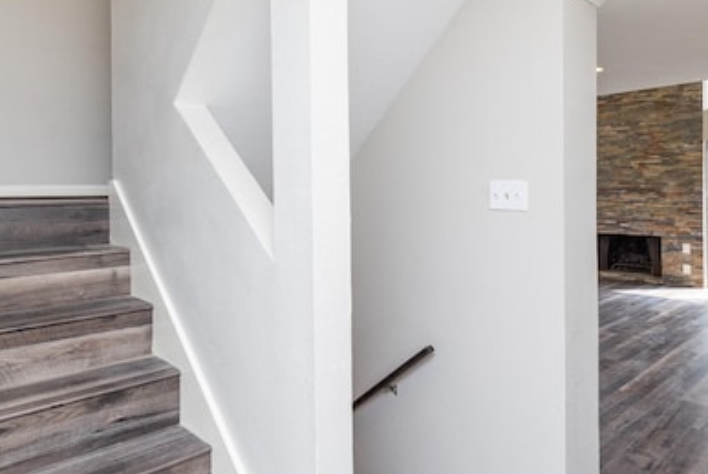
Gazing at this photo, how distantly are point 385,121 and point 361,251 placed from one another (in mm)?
731

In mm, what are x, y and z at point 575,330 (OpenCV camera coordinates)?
(851, 351, 2129)

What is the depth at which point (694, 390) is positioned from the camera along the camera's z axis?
396cm

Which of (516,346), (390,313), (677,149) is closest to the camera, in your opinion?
(516,346)

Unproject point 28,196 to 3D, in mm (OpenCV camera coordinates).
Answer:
(-1781, -227, 2923)

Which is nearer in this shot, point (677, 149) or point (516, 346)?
point (516, 346)

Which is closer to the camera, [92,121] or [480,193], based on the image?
[480,193]

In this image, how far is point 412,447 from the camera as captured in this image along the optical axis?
2.81 metres

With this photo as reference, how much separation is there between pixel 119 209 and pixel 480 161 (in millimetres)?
1610

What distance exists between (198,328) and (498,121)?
4.62ft

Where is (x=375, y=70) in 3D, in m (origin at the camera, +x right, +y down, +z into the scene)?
(0.10, -0.76, 2.40)

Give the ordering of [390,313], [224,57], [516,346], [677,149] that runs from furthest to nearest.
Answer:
[677,149] > [390,313] > [516,346] > [224,57]

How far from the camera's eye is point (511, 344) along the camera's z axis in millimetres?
2255

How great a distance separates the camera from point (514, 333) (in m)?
2.24

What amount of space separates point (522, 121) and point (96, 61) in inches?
101

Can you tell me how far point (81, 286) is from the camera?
2147 mm

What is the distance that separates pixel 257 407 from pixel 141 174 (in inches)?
45.3

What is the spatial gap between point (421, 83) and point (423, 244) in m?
0.76

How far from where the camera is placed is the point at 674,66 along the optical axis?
3.69 m

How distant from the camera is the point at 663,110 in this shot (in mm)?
7639

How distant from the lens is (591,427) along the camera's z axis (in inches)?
89.5

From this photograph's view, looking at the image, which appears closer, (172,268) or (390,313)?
(172,268)

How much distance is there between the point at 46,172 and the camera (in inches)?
121
